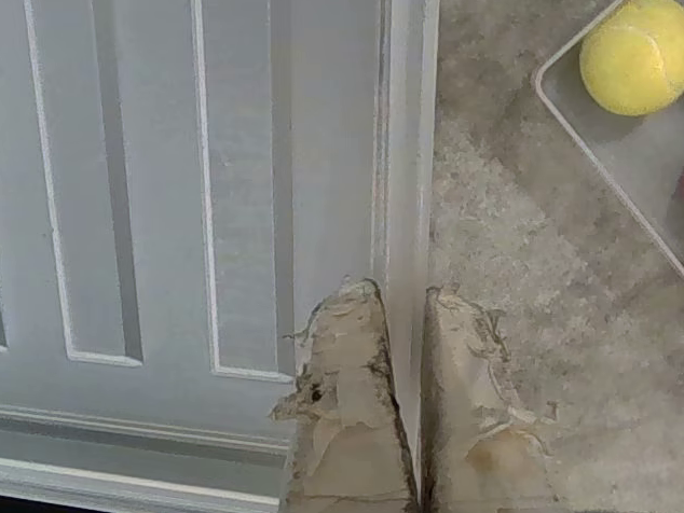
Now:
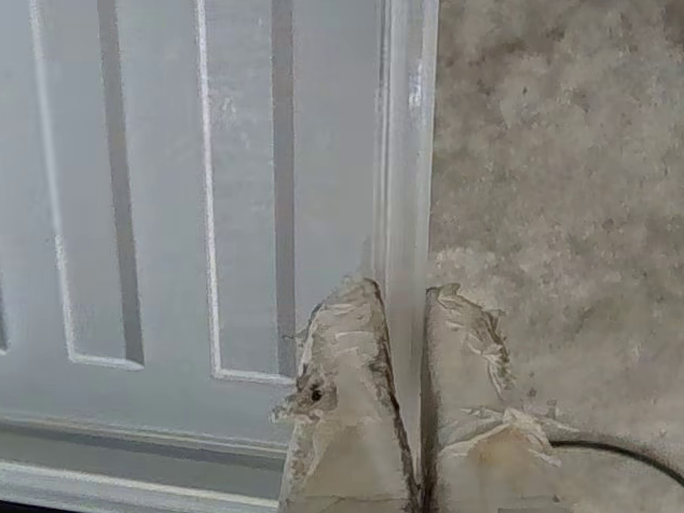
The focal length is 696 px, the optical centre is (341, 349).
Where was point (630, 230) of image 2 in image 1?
[513, 323]
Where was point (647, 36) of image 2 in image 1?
[462, 160]
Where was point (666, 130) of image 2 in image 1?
[511, 232]
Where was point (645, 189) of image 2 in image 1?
[512, 285]
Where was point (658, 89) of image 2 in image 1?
[490, 201]
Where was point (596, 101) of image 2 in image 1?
[438, 227]
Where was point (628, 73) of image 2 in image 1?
[457, 196]
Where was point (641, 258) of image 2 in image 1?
[532, 342]
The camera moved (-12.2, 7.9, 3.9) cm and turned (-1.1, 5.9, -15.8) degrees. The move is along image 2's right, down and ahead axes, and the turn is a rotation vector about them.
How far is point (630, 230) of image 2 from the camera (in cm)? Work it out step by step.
Match in image 1: (513, 323)
Lens distortion: small
Without the rotation = (513, 323) rotated by (1.1, -5.9, 15.8) degrees = (442, 348)
Shift in x = 442 − 630 = -188 px
Pixels from centre = 442 − 341 = 101 px
Depth = (focal length × move right − pixels from centre × move ahead) ÷ shift = (696 × (-12.2) − 101 × 3.9) ÷ (-188) = (-8491.2 − 393.9) ÷ (-188) = -8885.1 ÷ (-188) = 47.3 cm
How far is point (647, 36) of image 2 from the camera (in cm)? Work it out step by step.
Match in image 1: (462, 160)
Lens distortion: small
Without the rotation = (462, 160) rotated by (1.1, -5.9, 15.8) degrees = (438, 179)
Shift in x = 438 − 647 = -209 px
Pixels from centre = 438 − 341 = 97 px
Depth = (focal length × move right − pixels from centre × move ahead) ÷ shift = (696 × (-12.2) − 97 × 3.9) ÷ (-209) = (-8491.2 − 378.3) ÷ (-209) = -8869.5 ÷ (-209) = 42.4 cm
